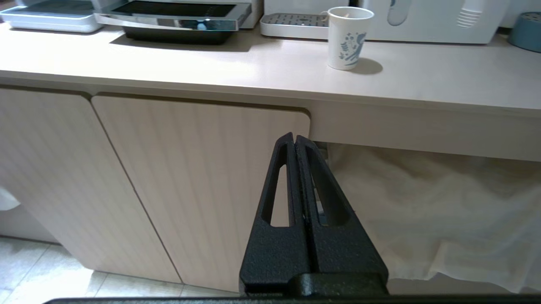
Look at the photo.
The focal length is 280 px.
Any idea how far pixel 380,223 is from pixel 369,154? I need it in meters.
Approximately 0.190 meters.
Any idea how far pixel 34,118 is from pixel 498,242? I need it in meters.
Approximately 1.111 meters.
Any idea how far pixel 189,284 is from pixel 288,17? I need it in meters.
Approximately 0.964 meters.
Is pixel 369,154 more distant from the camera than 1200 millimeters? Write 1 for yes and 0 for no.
0
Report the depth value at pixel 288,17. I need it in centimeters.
Close to 61.9 centimeters.
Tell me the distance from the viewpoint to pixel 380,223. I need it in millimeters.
I'd say 746 millimeters.
